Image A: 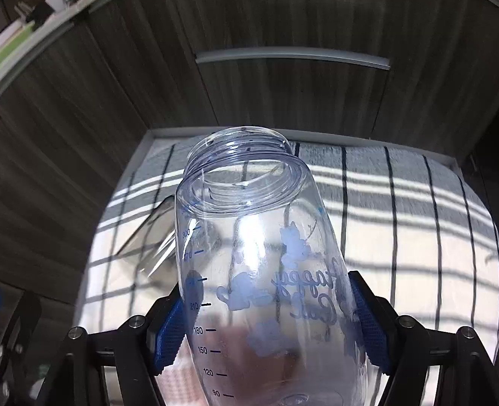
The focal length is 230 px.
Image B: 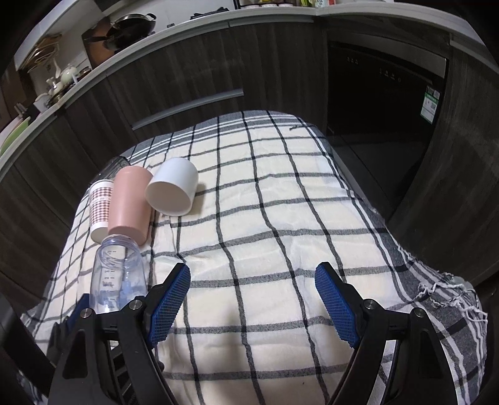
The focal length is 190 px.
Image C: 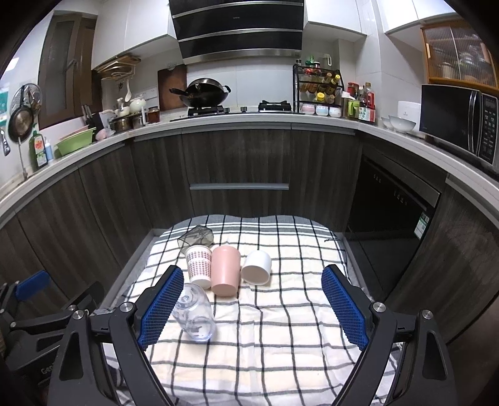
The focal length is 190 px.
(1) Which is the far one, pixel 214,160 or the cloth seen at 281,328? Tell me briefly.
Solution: Pixel 214,160, by depth.
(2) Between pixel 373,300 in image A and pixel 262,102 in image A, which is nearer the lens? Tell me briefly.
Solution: Closer: pixel 373,300 in image A
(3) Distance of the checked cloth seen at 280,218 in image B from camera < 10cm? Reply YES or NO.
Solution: NO
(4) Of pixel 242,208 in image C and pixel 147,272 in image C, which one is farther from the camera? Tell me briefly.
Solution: It's pixel 242,208 in image C.
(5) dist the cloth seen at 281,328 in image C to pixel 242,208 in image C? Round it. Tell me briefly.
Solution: They're about 89cm apart.
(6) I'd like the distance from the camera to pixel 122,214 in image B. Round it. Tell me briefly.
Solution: Its depth is about 21cm.
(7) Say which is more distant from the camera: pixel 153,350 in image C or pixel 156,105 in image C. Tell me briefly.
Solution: Pixel 156,105 in image C.
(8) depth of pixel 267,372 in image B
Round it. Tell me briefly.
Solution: Estimated at 13cm.
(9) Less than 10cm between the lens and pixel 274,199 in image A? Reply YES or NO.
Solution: YES
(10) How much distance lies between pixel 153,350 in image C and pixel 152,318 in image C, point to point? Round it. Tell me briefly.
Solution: It's about 34cm.
